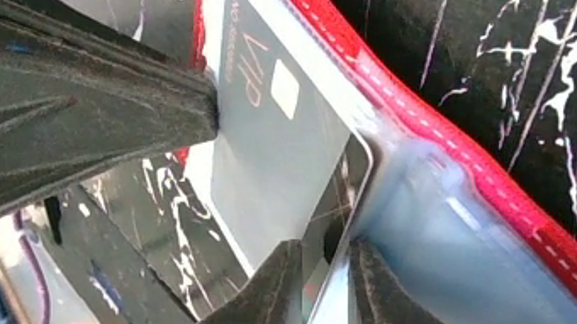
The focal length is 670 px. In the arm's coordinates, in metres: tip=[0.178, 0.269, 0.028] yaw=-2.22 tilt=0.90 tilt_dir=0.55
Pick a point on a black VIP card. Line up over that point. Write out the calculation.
Black VIP card: pixel (289, 162)
Going straight down, the gripper lands at: (324, 256)
Gap right in the image ≈ -0.013 m
Gap up in the image ≈ 0.018 m
Image right, in the arm's axes = (cos(yaw), sin(yaw)) = (cos(-2.22), sin(-2.22)) = (-0.605, -0.797)
Image up, in the arm's axes = (-sin(yaw), cos(yaw)) = (0.797, -0.605)
Move = gap right × image right + gap up × image up = -0.013 × (-0.605, -0.797) + 0.018 × (0.797, -0.605) = (0.022, -0.001) m
Target = tip + move = (0.178, 0.269) + (0.022, -0.001) = (0.200, 0.268) m
Length of the move = √(0.022² + (-0.001)²) = 0.022 m
Lined up already (within 0.02 m)? 0.022 ≥ 0.02, so no
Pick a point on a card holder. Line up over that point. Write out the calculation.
Card holder: pixel (530, 297)
Going straight down, the gripper lands at: (324, 256)
Gap right in the image ≈ 0.048 m
Gap up in the image ≈ 0.020 m, after correcting for the viewing angle (in raw pixels, the point is below the landing spot)
Image right, in the arm's axes = (cos(yaw), sin(yaw)) = (cos(-2.22), sin(-2.22)) = (-0.605, -0.797)
Image up, in the arm's axes = (-sin(yaw), cos(yaw)) = (0.797, -0.605)
Move = gap right × image right + gap up × image up = 0.048 × (-0.605, -0.797) + 0.020 × (0.797, -0.605) = (-0.013, -0.050) m
Target = tip + move = (0.178, 0.269) + (-0.013, -0.050) = (0.165, 0.219) m
Length of the move = √((-0.013)² + (-0.050)²) = 0.052 m
Lined up already (within 0.02 m)? 0.052 ≥ 0.02, so no
